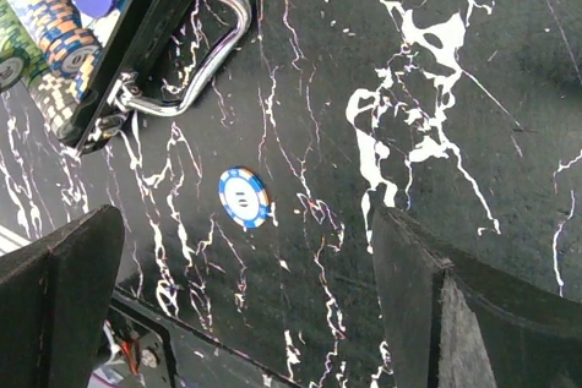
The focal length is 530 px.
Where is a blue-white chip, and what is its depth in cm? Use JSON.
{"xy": [243, 191], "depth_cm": 33.1}
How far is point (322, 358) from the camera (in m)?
0.339
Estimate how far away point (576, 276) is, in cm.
21.7
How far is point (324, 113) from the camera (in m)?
0.273
